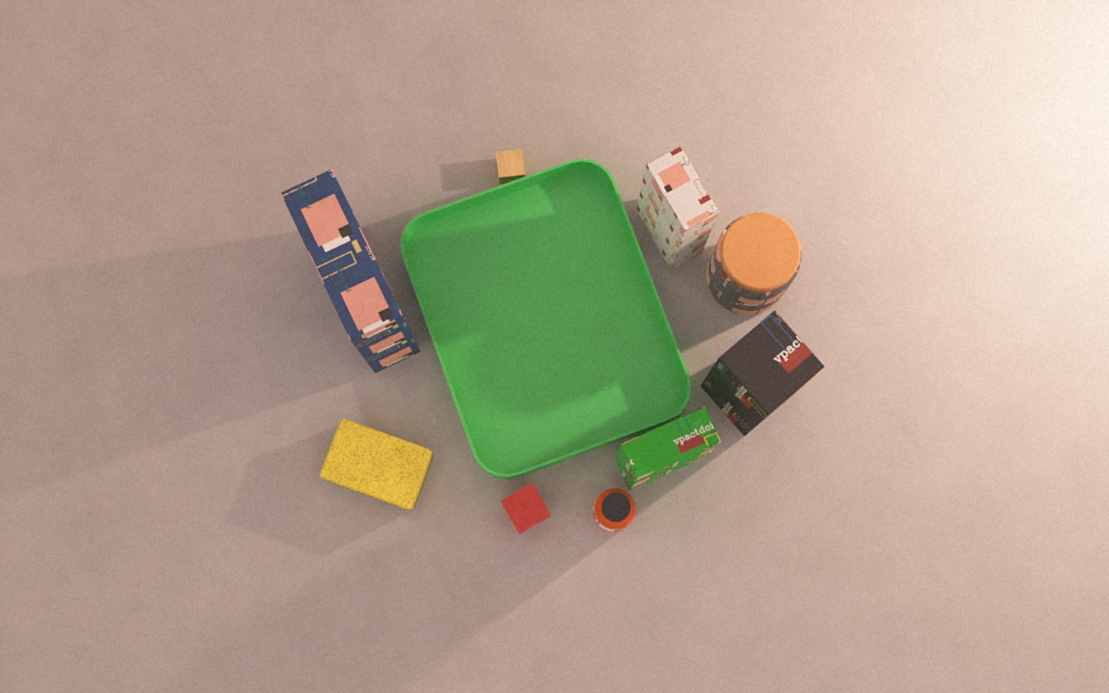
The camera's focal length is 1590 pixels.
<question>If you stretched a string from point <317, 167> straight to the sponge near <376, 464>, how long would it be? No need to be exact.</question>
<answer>The distance is about 0.3 metres.</answer>
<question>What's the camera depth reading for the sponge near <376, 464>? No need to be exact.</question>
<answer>1.7 metres or so.</answer>
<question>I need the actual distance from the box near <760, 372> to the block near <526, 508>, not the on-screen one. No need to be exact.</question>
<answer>About 0.3 metres apart.</answer>
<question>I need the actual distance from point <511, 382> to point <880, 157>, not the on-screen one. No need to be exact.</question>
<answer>approx 0.5 metres</answer>
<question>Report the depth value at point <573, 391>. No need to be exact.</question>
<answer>Roughly 1.7 metres from the viewpoint.</answer>
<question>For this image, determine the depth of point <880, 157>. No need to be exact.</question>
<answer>Looks like 1.8 metres.</answer>
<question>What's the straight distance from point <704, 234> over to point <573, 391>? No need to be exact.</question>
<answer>Around 0.2 metres, point to point.</answer>
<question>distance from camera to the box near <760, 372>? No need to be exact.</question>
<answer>About 1.5 metres.</answer>
